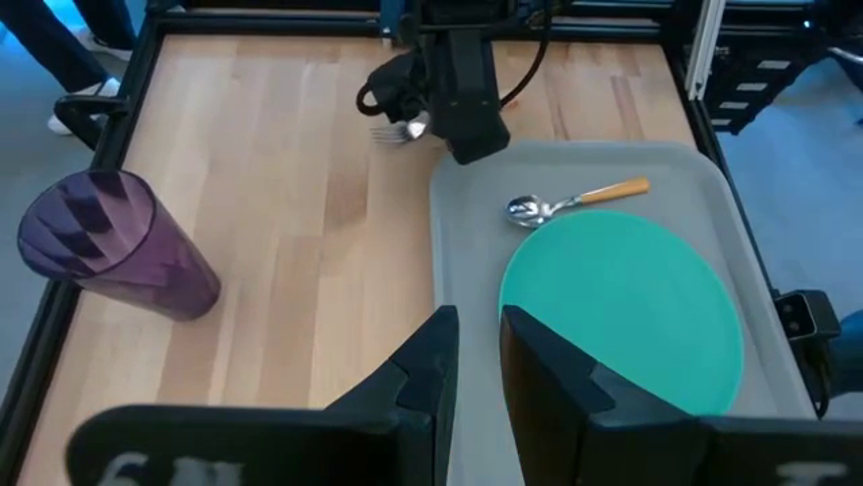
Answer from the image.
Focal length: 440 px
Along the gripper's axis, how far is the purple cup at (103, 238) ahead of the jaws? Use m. 0.247 metres.
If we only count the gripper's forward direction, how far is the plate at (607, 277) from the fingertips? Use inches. 13.7 inches.
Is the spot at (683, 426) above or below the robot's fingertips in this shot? Below.
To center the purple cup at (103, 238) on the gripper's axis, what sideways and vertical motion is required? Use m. 0.291 metres left, 0.061 metres down.
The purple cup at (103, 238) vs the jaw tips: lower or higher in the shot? Higher.
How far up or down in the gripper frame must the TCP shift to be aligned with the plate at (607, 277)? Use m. 0.140 metres down.
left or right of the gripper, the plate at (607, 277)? Right.
